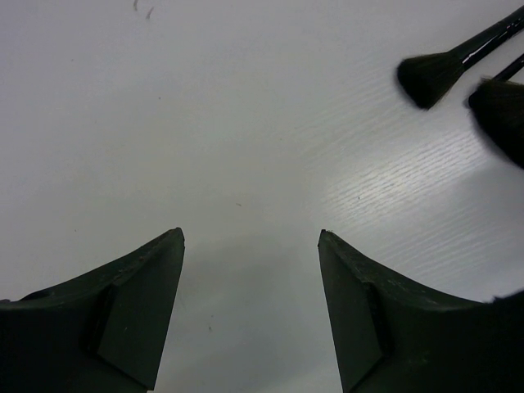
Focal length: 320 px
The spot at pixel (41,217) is 0.0 in above the table.
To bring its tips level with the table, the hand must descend 3.4 in.
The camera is 9.3 in above the table.
